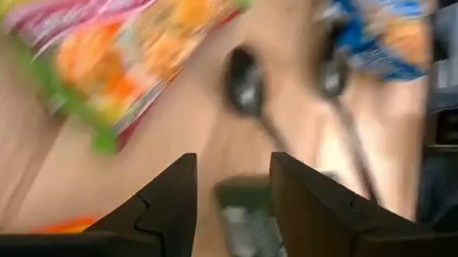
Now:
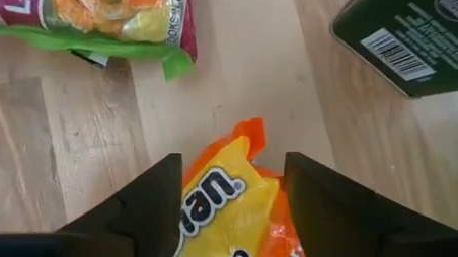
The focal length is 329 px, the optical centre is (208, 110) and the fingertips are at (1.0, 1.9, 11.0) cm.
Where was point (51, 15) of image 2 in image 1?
[49, 54]
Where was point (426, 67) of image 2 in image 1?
[252, 250]
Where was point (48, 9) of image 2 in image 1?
[51, 49]
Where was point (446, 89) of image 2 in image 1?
out of view
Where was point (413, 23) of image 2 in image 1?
[259, 218]
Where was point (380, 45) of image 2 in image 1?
[236, 218]
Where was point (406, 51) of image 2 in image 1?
[247, 231]
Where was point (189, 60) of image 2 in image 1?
[115, 149]
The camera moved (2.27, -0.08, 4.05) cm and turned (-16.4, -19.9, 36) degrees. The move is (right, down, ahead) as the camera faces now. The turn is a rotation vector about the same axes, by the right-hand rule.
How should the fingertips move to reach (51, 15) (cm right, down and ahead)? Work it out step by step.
Same point in image 1: (49, 54)
Lens distortion: small
Without the rotation = (49, 54) rotated by (16.4, 19.9, -36) degrees = (134, 35)
Parallax in x = 134 − 51 = 83 px
Pixels from centre = 134 − 208 = -74 px
Depth = (focal length × move right − pixels from centre × move ahead) ÷ parallax = (329 × 2.27 − (-74) × 4.05) ÷ 83 = (746.83 − (-299.7)) ÷ 83 = 1046.53 ÷ 83 = 12.6 cm
Right of the camera = (x − centre x) × depth ÷ focal length = (51 − 208) × 12.6 ÷ 329 = -6.0 cm
Down from the camera = (y − centre y) × depth ÷ focal length = (15 − 110) × 12.6 ÷ 329 = -3.6 cm
From the fingertips = (right, down, depth) − fingertips = (-6.0, -3.6, 12.6) − (1.0, 1.9, 11.0) = (-7.0, -5.5, 1.6) cm
Between the fingers? no
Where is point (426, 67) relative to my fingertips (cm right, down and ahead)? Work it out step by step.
Same point in image 1: (252, 250)
Lens distortion: small
Without the rotation = (252, 250) rotated by (16.4, 19.9, -36) degrees = (420, 73)
Parallax in x = 420 − 426 = -6 px, too small to triangulate
Estimated depth ≈ 13.6 cm
Right of the camera = (x − centre x) × depth ÷ focal length = (426 − 208) × 13.6 ÷ 329 = 9.0 cm
Down from the camera = (y − centre y) × depth ÷ focal length = (67 − 110) × 13.6 ÷ 329 = -1.8 cm
From the fingertips = (right, down, depth) − fingertips = (9.0, -1.8, 13.6) − (1.0, 1.9, 11.0) = (8.0, -3.7, 2.6) cm
Between the fingers? no
